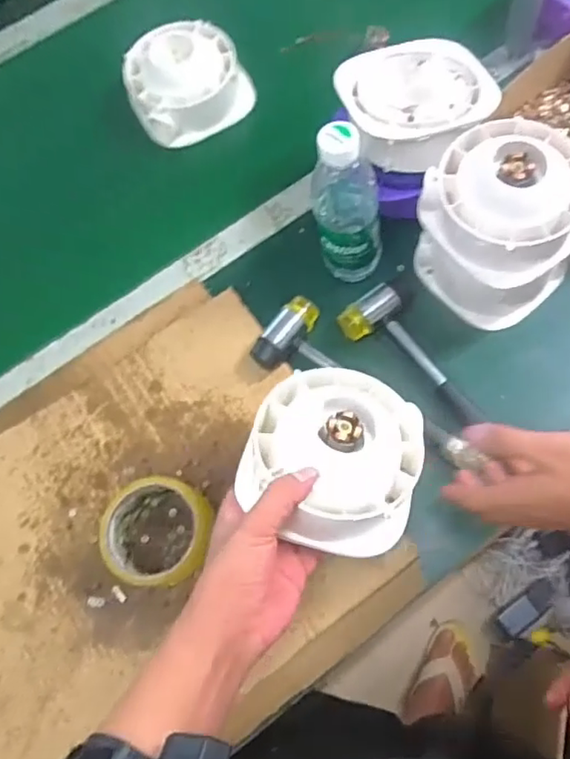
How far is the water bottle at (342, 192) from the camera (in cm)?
56.2
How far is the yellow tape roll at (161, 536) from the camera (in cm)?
53.1
